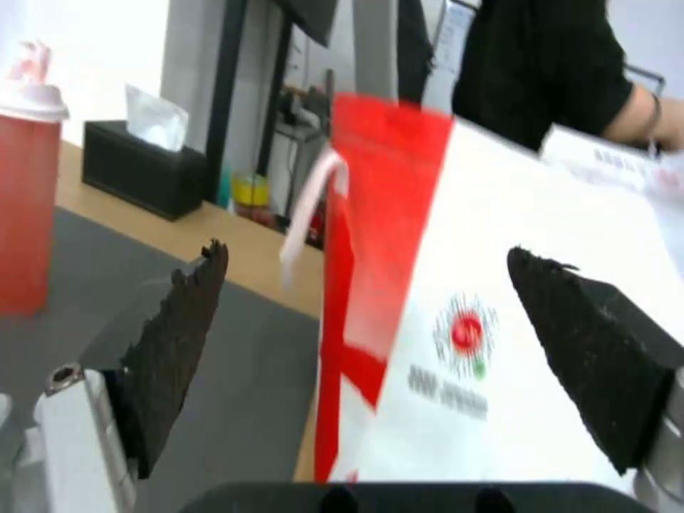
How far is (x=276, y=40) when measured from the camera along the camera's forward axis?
4.034ft

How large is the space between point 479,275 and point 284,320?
1.359 ft

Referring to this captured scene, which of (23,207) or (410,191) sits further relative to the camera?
(23,207)

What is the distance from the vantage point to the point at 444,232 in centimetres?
20.1

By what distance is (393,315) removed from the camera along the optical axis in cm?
22.7

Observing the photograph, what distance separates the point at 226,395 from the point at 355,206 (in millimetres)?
281

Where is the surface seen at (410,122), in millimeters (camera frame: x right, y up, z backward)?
(38, 55, -192)

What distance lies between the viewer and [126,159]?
65.7cm

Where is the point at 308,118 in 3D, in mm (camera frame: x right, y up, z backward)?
(-219, 644, -2183)

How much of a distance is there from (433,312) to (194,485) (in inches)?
10.29

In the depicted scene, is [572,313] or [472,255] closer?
[572,313]

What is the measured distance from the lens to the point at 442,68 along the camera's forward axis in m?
2.35

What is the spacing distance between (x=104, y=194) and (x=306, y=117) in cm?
164.2

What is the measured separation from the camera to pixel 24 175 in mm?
339

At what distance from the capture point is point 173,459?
33.5cm

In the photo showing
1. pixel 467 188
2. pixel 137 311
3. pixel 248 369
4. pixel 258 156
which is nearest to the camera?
pixel 137 311

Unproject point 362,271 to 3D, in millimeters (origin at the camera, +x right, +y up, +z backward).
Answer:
(13, -8, -236)

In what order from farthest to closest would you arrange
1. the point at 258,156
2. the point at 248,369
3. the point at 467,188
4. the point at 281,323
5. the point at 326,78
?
the point at 326,78, the point at 258,156, the point at 281,323, the point at 248,369, the point at 467,188

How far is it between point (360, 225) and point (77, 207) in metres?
0.59

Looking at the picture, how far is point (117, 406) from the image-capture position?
0.236ft

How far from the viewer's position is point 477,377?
0.22 m

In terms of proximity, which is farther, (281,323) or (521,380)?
(281,323)

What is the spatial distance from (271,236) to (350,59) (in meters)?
1.98
